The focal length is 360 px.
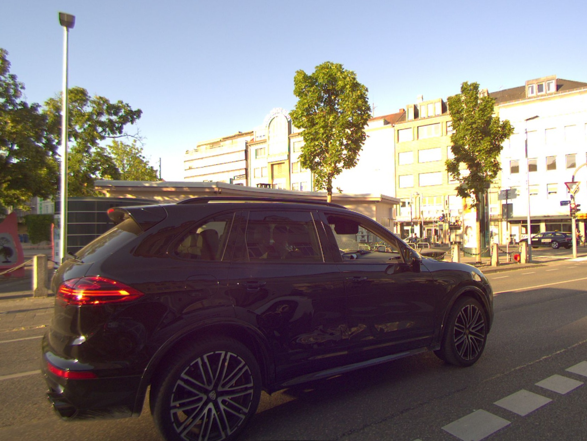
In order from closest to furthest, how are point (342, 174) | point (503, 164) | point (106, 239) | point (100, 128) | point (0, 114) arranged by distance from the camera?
point (106, 239) → point (0, 114) → point (100, 128) → point (503, 164) → point (342, 174)

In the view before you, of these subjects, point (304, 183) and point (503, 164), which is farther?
point (304, 183)

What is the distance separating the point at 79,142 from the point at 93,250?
22671mm

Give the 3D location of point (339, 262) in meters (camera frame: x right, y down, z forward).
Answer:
(0.41, 0.36, 3.22)

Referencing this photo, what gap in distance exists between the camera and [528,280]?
430 inches

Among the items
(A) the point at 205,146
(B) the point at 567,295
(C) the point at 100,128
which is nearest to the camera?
(B) the point at 567,295

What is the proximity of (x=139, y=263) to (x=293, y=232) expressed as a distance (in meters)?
2.57

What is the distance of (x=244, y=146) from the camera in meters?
66.9

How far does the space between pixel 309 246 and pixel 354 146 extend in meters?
8.12

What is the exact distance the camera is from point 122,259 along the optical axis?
2.37 m

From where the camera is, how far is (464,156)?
16451 millimetres

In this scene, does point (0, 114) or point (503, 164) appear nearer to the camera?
point (0, 114)

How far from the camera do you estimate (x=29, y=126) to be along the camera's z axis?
45.7 ft

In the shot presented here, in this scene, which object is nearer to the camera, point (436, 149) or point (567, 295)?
point (567, 295)

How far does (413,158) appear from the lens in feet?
164

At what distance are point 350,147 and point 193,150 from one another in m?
66.7

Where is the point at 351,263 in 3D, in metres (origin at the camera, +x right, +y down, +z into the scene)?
(0.52, 0.37, 3.23)

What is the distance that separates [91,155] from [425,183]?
39.8 metres

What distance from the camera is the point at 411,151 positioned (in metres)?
50.0

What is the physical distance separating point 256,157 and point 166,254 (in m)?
63.6

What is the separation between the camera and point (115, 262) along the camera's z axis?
2.30 metres

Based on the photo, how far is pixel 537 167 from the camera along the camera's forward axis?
41942 mm

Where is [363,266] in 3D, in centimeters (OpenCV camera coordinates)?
(65, 41, 335)
